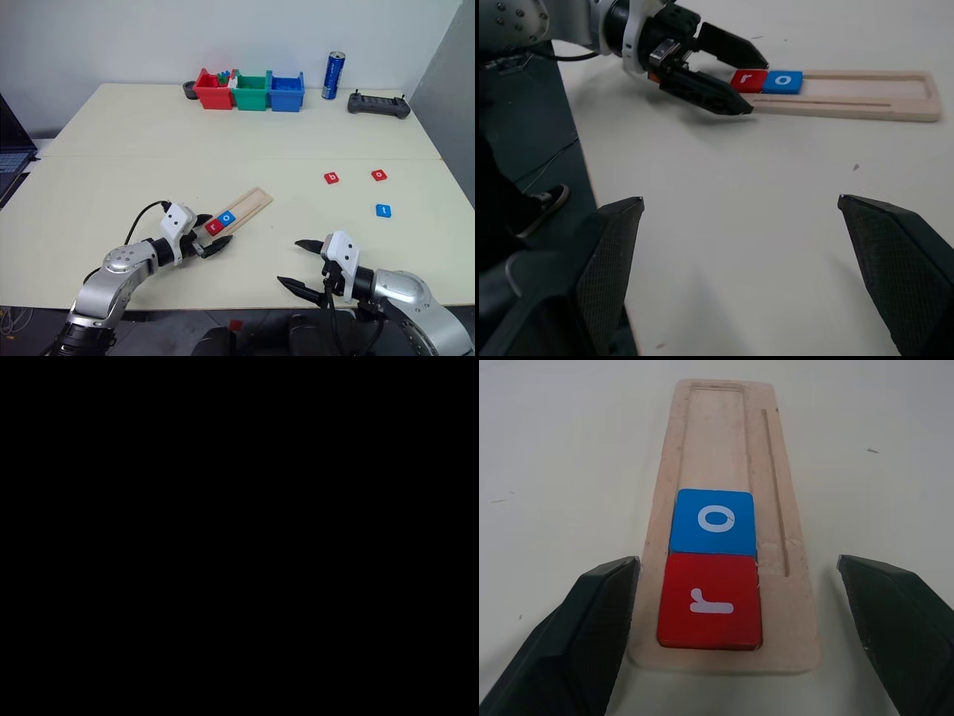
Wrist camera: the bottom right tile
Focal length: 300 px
<question>Jaw opening for the tray at <716, 457>?</question>
<answer>61 mm</answer>
<question>What depth does the camera see the tray at <716, 457> at?</question>
<answer>141 mm</answer>
